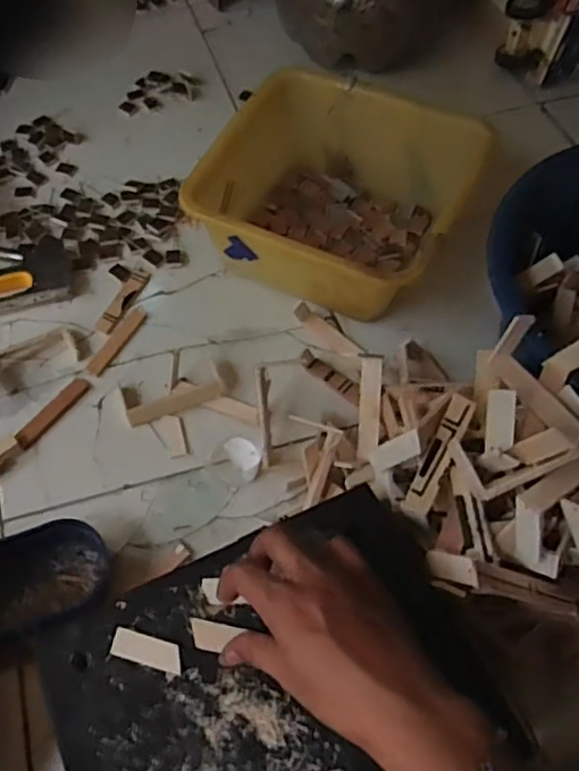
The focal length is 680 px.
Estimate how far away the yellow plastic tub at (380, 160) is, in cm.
78.2
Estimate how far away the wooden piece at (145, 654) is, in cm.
47.7
